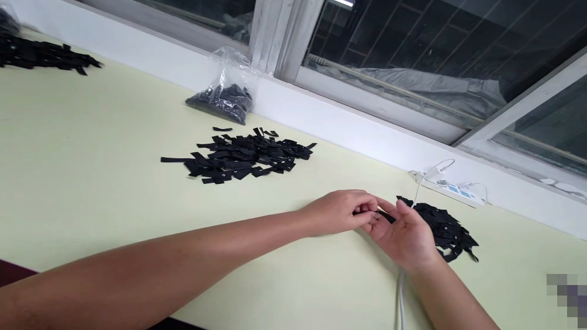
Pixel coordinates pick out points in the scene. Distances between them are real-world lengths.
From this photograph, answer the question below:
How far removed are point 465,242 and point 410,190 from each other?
0.197 metres

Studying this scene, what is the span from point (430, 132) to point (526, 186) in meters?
0.435

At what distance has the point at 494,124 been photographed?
51.7 centimetres

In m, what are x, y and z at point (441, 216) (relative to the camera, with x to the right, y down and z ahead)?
(0.347, 0.161, 0.395)

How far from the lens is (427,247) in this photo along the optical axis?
0.728 ft

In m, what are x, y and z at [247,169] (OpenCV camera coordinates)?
(-0.093, 0.012, 0.399)

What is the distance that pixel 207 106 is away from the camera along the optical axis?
556mm

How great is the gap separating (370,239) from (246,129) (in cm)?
47.5

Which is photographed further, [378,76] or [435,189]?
[378,76]

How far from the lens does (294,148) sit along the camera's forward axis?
0.525m

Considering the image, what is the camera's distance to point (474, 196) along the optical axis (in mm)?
541

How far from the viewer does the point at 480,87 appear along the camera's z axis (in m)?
0.627

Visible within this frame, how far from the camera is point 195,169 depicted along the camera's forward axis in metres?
0.360

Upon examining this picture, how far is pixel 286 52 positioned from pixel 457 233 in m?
0.816

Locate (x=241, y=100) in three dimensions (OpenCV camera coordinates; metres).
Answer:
(-0.148, -0.249, 0.581)

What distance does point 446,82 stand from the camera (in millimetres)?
664

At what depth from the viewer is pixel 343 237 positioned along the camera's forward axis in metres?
0.306

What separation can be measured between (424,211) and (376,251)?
7.82 inches

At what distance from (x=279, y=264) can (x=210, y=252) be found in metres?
0.108
